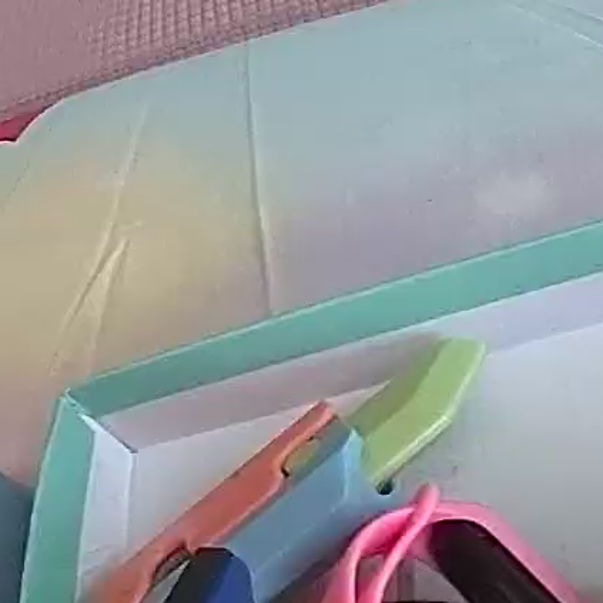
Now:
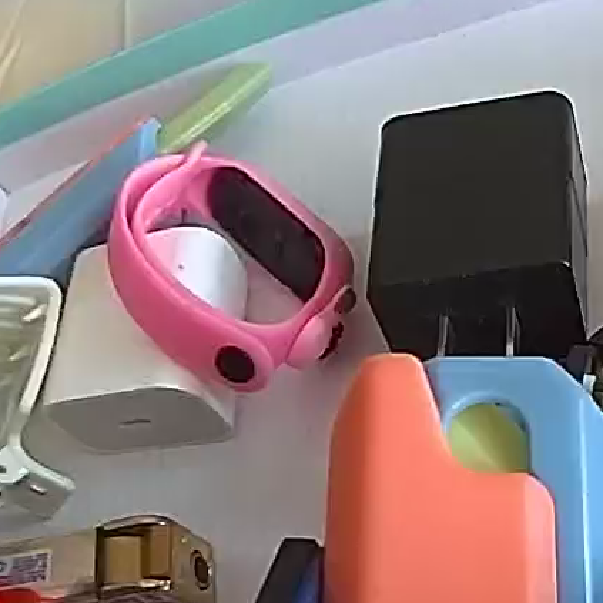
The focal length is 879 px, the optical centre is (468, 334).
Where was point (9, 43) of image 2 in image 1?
[112, 236]
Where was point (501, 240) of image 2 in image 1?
out of view
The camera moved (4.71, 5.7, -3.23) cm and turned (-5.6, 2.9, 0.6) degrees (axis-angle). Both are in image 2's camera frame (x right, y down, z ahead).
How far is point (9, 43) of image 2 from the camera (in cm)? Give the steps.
Same point in image 1: (112, 236)
Lens distortion: too large to triangulate
Depth by eye ≈ 30.2 cm
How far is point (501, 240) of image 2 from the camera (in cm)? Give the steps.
Same point in image 1: out of view, so can't triangulate
Depth by eye ≈ 15.4 cm
